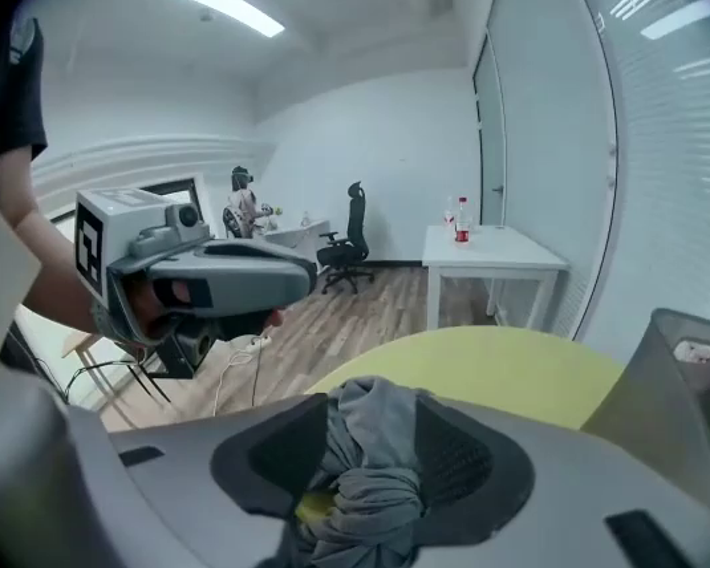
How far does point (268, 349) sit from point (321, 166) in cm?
241.1

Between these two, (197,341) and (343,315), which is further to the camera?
(343,315)

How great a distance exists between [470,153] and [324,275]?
95.86 inches

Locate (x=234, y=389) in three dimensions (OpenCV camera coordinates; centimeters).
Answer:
(-89.3, 75.2, 125.0)

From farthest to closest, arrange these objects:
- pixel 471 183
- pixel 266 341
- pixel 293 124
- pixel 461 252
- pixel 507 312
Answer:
1. pixel 293 124
2. pixel 471 183
3. pixel 266 341
4. pixel 507 312
5. pixel 461 252

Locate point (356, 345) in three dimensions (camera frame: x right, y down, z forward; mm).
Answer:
(7, 481, 1523)

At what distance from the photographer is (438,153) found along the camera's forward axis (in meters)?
2.040

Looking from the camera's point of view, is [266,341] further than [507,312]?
Yes

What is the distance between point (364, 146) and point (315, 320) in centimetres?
218.9

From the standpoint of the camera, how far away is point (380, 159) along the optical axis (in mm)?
2320

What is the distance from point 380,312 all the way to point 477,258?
1248mm

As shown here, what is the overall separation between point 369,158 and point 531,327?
2.509 metres

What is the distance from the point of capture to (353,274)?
2.447 metres

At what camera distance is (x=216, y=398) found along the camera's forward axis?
1.177 m

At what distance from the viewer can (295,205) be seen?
2988 mm

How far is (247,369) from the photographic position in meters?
1.420

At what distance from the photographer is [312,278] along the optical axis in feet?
0.449

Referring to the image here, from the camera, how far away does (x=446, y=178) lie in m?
2.134

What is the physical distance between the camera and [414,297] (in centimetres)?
202.7

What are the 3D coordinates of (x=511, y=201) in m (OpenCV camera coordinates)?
(1.074, -0.597, 1.123)

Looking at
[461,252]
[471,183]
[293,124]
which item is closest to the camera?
[461,252]

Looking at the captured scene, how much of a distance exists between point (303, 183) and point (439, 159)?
74.52 inches

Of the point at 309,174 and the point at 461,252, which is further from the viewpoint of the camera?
the point at 309,174
